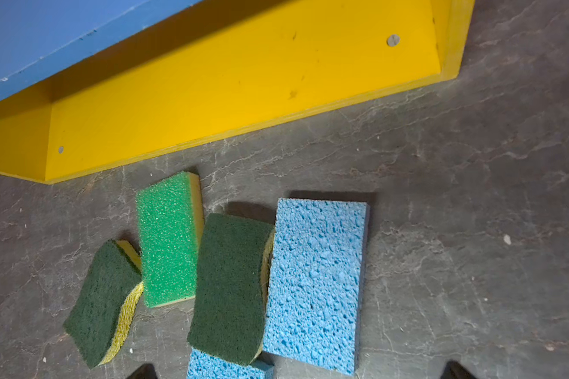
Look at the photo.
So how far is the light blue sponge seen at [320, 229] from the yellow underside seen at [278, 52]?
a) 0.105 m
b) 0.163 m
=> b)
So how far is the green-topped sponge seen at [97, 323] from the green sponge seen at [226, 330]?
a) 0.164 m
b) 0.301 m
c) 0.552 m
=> a)
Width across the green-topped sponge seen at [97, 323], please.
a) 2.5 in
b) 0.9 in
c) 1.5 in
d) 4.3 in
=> a)
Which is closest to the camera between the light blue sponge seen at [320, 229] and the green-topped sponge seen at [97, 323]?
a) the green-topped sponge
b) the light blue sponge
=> b)
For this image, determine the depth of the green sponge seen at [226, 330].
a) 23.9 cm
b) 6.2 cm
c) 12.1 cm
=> a)
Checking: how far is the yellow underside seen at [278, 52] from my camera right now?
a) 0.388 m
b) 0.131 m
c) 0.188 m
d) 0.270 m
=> d)
